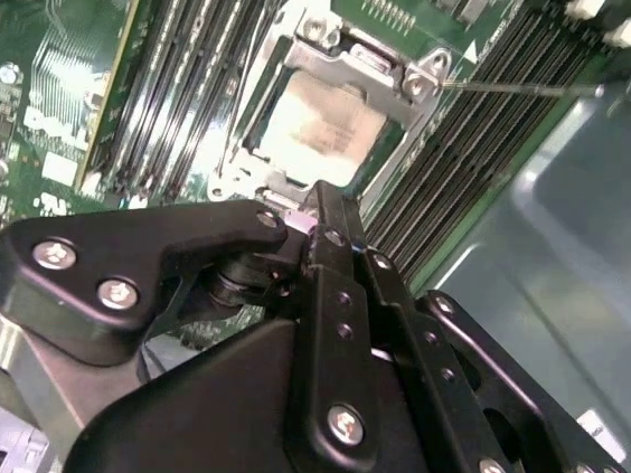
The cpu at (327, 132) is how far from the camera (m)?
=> 0.185m
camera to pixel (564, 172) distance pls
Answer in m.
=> 0.194m
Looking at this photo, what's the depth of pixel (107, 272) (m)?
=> 0.072m
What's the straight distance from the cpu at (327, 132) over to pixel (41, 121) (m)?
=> 0.121m
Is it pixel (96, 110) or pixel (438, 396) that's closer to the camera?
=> pixel (438, 396)
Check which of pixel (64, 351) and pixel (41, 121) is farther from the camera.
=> pixel (41, 121)
